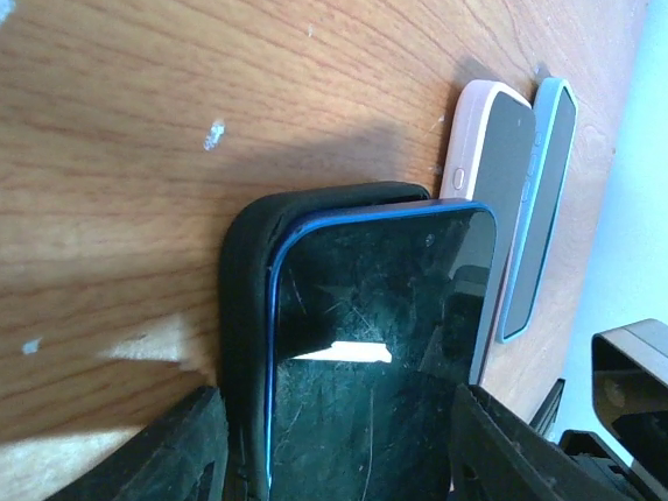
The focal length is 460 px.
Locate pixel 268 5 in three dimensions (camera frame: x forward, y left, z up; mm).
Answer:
(87, 13, 47)

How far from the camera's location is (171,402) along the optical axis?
0.088 m

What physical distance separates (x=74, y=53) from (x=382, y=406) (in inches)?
3.85

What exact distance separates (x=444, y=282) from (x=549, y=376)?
0.557 meters

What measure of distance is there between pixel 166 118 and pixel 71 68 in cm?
1.6

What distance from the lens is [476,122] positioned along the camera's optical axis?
0.155 meters

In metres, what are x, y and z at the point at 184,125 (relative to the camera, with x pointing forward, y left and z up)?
(0.077, 0.025, 0.021)

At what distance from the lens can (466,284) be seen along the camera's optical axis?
12.7 centimetres

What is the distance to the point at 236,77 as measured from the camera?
84 millimetres

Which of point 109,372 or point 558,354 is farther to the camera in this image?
point 558,354

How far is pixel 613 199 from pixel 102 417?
754 mm

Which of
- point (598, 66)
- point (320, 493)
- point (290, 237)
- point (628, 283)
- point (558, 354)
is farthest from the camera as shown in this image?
point (628, 283)

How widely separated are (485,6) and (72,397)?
180mm

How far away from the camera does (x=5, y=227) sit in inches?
2.33

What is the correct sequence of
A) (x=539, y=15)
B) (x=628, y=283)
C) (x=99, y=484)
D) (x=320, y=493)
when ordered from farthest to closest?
(x=628, y=283), (x=539, y=15), (x=320, y=493), (x=99, y=484)

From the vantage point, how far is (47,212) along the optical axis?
63 mm

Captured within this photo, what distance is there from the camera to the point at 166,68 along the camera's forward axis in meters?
0.072

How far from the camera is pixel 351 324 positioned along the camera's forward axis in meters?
0.099

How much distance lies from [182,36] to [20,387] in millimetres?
59

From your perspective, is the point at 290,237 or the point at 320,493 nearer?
the point at 290,237

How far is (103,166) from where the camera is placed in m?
0.068

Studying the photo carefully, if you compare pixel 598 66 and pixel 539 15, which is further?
pixel 598 66

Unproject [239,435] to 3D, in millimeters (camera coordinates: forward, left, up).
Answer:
(94, 19, -38)
